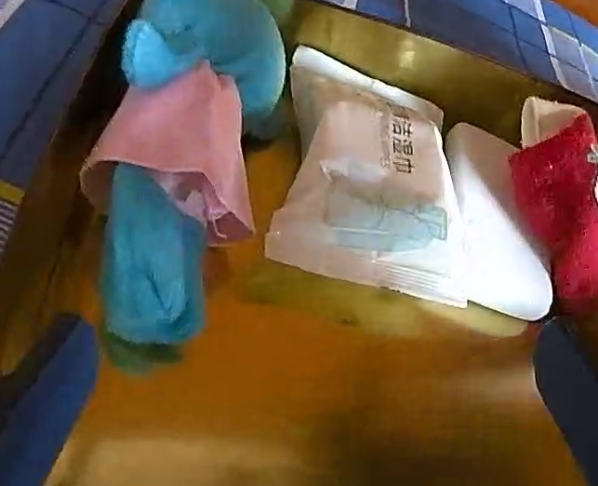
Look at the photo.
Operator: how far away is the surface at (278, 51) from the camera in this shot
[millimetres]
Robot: It's 231mm away.
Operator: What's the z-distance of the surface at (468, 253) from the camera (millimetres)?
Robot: Its depth is about 241mm.
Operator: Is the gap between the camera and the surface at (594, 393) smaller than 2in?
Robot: No
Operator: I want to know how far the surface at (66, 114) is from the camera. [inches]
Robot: Approximately 6.5in.
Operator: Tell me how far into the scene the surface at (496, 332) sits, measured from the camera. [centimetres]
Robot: The surface at (496, 332) sits about 24.6cm away.
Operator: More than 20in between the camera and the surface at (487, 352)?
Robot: No
